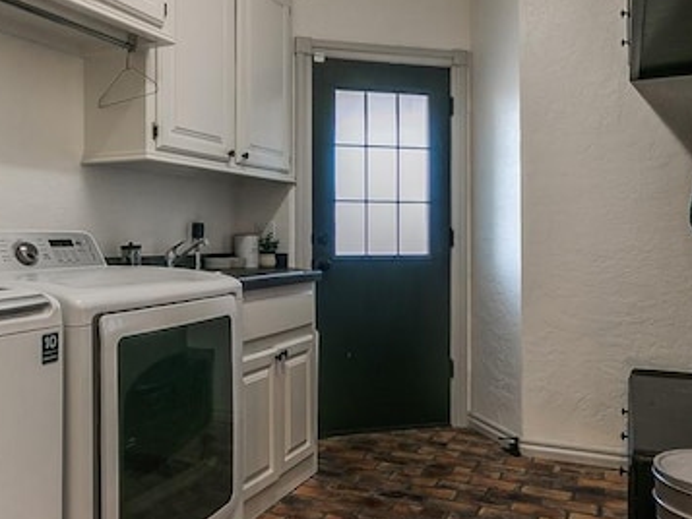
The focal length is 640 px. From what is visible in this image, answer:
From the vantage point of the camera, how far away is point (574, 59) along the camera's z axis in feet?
9.95

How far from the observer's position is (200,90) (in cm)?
254

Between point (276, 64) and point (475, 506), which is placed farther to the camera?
point (276, 64)

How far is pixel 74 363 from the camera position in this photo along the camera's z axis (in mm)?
1407

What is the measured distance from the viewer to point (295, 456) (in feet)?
9.00

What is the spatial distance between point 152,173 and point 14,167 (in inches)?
27.0

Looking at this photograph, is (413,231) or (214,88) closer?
(214,88)

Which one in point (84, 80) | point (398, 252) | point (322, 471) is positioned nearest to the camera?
point (84, 80)

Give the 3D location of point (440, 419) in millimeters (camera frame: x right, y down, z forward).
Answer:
(528, 886, 3643)

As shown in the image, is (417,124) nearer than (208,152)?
No

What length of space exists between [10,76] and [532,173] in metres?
2.30

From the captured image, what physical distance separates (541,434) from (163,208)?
2.10 m

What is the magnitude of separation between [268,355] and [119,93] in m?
1.15

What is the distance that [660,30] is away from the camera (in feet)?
6.56

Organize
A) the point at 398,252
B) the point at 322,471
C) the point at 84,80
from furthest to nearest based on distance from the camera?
the point at 398,252
the point at 322,471
the point at 84,80

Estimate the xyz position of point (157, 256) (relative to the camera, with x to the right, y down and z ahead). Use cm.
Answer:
(-82, -2, 275)

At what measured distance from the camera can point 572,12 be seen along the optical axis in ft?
9.90

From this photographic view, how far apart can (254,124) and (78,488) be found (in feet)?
6.16

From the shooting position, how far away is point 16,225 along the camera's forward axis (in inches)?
82.6

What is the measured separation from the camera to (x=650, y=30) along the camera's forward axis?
1997 millimetres

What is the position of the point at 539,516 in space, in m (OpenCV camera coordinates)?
(0.74, 0.98, 2.52)

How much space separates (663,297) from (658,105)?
88cm

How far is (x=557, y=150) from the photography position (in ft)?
10.2
